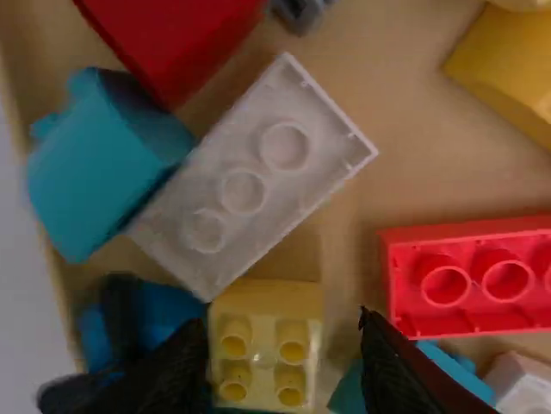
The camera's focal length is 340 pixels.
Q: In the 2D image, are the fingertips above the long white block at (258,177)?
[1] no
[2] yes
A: 1
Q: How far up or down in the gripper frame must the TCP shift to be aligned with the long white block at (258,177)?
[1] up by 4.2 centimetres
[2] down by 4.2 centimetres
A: 1
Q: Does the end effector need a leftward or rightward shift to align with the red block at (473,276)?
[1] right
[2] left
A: 1
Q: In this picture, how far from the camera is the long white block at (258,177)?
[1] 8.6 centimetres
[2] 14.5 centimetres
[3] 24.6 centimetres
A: 1
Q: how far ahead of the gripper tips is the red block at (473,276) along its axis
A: 0.5 centimetres
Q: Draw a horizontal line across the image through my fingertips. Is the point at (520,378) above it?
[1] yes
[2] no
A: 2
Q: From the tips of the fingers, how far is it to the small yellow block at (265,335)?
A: 0.9 centimetres
